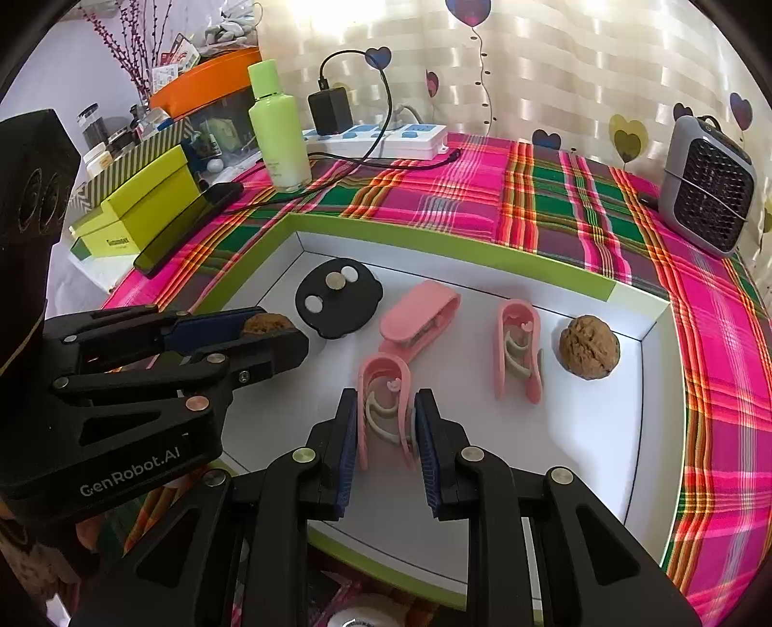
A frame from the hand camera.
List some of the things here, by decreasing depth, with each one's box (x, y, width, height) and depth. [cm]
1. black power adapter: [308, 79, 45, 57], 30.8 cm
2. white power strip: [303, 124, 145, 36], 28.6 cm
3. light green bottle: [248, 59, 64, 133], 22.6 cm
4. black round plastic part: [295, 258, 88, 82], 15.4 cm

